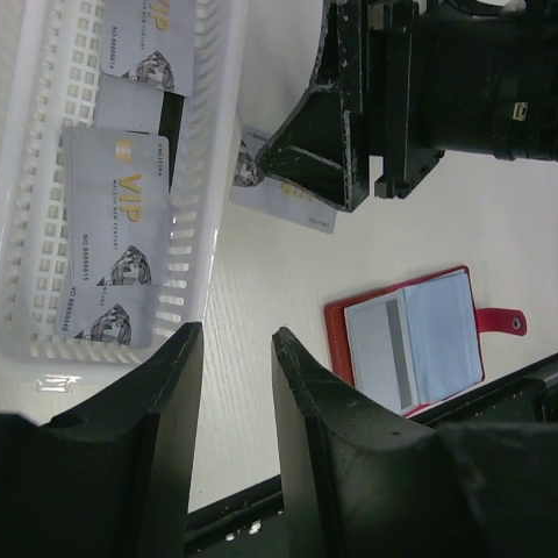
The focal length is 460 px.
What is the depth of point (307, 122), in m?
0.24
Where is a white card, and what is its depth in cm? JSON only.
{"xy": [147, 34], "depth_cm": 25.8}
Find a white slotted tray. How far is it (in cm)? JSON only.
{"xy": [56, 74], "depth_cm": 24.0}
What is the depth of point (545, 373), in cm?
44.4
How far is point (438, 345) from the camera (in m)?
0.37
